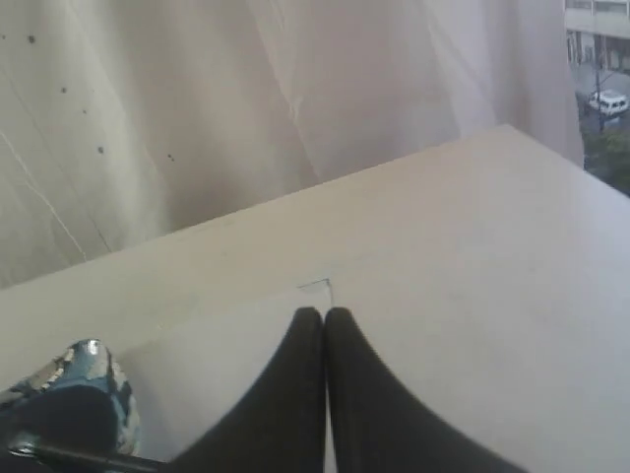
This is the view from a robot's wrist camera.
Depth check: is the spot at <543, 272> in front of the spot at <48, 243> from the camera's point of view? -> yes
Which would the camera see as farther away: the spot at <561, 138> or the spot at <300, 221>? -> the spot at <561, 138>
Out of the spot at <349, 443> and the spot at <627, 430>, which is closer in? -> the spot at <349, 443>
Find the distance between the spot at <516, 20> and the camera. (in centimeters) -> about 72.3 centimeters
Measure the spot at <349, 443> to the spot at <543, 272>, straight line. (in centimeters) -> about 39.9 centimeters
